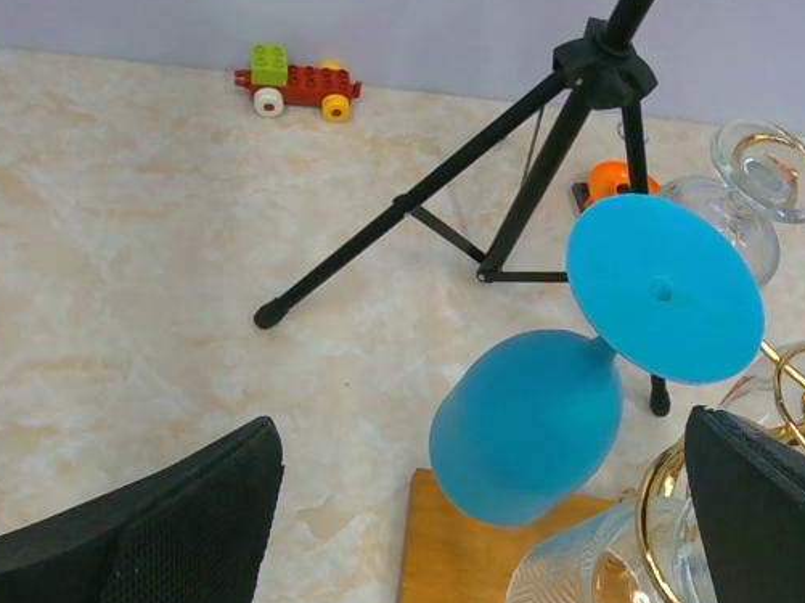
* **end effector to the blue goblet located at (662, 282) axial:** 9 cm
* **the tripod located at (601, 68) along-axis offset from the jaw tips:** 32 cm
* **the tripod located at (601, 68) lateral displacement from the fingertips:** 7 cm to the right
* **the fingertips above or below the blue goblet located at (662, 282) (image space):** below
